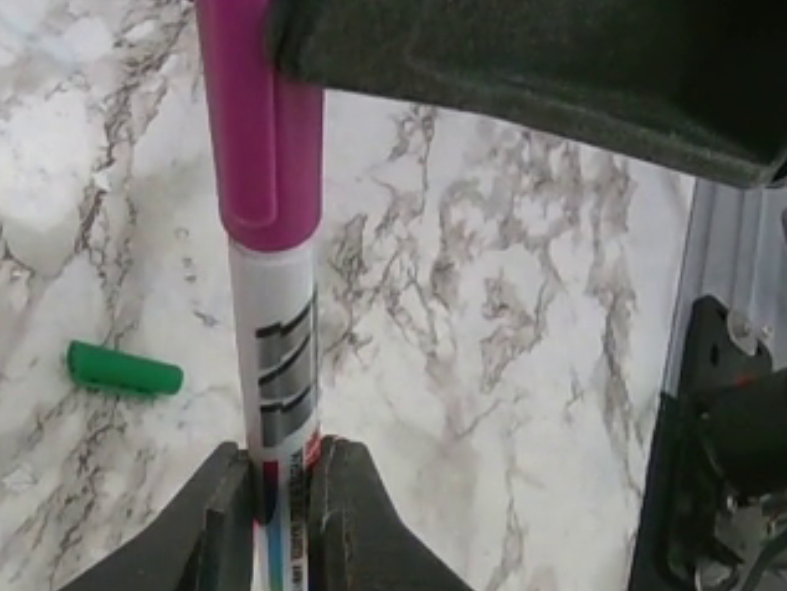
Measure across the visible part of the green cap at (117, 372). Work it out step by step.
True size ≈ 4.2 cm
Edges: (67, 360), (181, 388)
Size in pixels = √((181 - 67)² + (388 - 360)²) = 117 px
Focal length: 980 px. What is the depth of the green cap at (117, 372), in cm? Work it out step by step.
Distance from the camera = focal length · true size / size in pixels = 980 · 4.2 / 117 = 35.2 cm
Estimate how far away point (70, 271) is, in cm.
35.0
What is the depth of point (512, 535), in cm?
43.7
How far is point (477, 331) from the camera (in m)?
0.473
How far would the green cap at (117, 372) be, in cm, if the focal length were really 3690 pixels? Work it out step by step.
Distance from the camera = focal length · true size / size in pixels = 3690 · 4.2 / 117 = 132.5 cm
